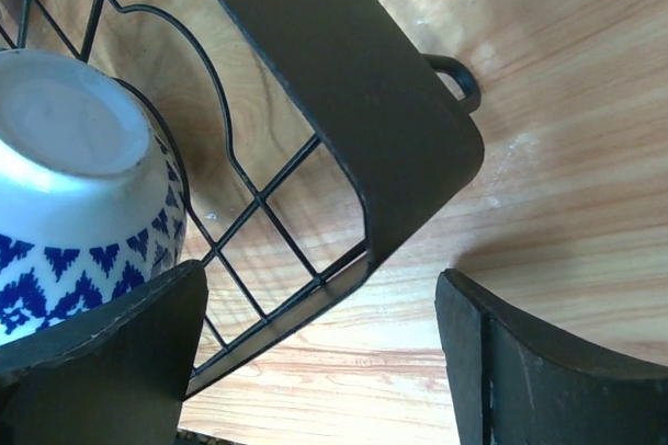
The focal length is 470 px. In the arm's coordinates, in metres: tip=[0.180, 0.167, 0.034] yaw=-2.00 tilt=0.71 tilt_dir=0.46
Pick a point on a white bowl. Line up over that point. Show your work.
White bowl: pixel (32, 219)
Spot straight below the gripper: (358, 241)
Gap right in the picture ≈ -0.048 m
Gap up in the picture ≈ 0.029 m
Picture right, in the arm's axes = (cos(yaw), sin(yaw)) = (cos(-2.00), sin(-2.00)) = (-0.416, -0.909)
Picture up, in the arm's axes = (-sin(yaw), cos(yaw)) = (0.909, -0.416)
Move = gap right · picture right + gap up · picture up = -0.048 · (-0.416, -0.909) + 0.029 · (0.909, -0.416) = (0.046, 0.032) m
Goal = tip + move = (0.180, 0.167) + (0.046, 0.032) = (0.226, 0.199) m
Length of the move = √(0.046² + 0.032²) = 0.056 m
Already lined up (within 0.02 m)? 0.056 ≥ 0.02, so no
